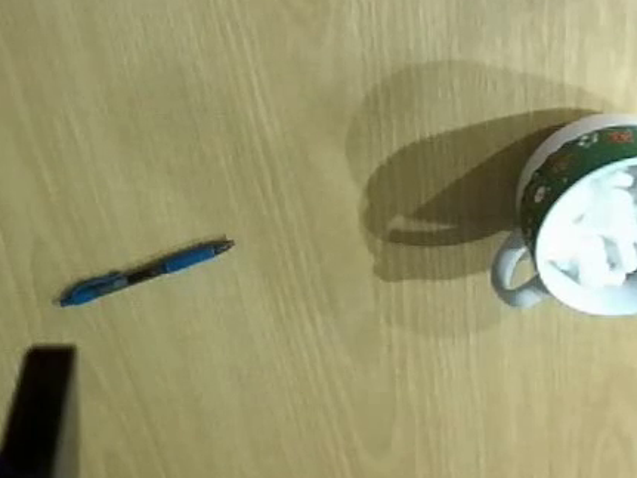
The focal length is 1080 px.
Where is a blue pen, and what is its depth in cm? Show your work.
Position in the image: (191, 256)
Edges: (58, 300), (232, 242)
Size in the image = √((232 - 58)² + (300 - 242)²) = 183 px
Real size ≈ 14.1 cm
Depth = focal length · real size / size in the image = 1080 · 14.1 / 183 = 83.2 cm
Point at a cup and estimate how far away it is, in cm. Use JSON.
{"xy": [599, 145], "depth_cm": 68.4}
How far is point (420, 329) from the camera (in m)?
0.843
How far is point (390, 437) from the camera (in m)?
0.916
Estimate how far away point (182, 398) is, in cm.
89.2
